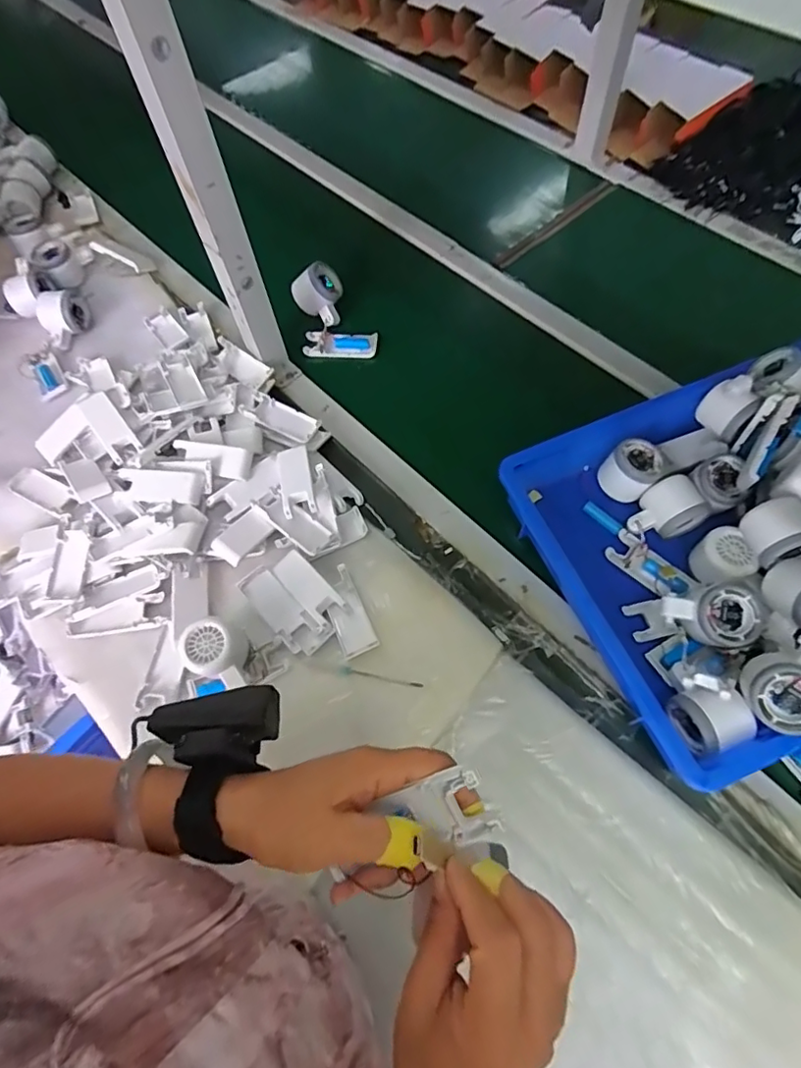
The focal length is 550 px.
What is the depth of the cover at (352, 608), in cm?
60.5
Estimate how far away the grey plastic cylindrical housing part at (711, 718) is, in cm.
50.7
